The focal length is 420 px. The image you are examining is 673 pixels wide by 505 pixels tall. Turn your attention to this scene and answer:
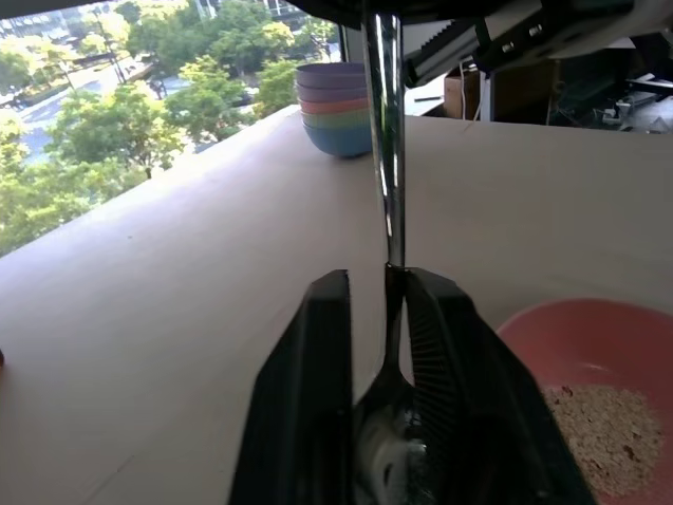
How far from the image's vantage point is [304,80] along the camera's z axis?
0.518 m

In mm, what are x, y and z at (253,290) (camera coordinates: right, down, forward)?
(-72, 33, 364)

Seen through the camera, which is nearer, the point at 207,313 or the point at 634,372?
the point at 634,372

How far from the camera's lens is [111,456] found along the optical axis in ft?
0.848

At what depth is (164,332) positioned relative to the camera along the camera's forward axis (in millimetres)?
336

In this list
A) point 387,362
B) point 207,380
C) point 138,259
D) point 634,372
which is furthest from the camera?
point 138,259

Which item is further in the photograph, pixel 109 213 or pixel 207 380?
pixel 109 213

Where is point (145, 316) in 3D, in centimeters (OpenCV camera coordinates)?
(-16.2, 5.4, 35.3)

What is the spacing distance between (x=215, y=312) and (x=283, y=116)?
466 mm

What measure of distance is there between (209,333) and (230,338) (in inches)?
0.80

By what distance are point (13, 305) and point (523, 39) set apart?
45.3cm

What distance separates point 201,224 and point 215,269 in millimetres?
87

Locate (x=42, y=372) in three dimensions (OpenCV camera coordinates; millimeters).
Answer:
(-226, 93, 318)

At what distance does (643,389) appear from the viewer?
0.766 feet

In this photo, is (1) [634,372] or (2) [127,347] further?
(2) [127,347]

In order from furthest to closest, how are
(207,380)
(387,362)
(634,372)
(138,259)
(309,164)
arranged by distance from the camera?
(309,164) → (138,259) → (207,380) → (634,372) → (387,362)

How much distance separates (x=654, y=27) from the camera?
0.535 ft

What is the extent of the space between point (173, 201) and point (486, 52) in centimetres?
42.9

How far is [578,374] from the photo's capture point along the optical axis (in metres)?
0.254

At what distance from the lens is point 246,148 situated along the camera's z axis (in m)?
0.612

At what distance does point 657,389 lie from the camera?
0.229 m

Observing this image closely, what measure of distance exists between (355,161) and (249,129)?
0.222m

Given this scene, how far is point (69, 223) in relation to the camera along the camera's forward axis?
1.597ft
